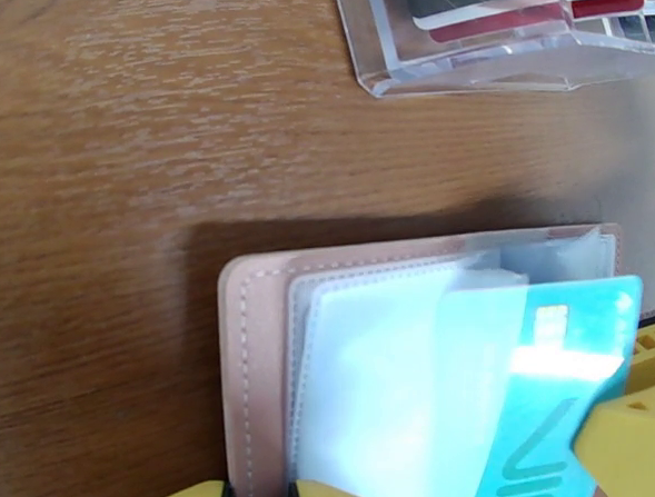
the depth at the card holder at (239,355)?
8 cm.
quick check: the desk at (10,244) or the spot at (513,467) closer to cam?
The desk at (10,244).
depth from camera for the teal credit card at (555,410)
10 cm.
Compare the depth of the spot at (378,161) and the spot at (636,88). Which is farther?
The spot at (636,88).
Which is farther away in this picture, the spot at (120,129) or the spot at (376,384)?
The spot at (376,384).
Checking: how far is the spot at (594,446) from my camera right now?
10 cm.
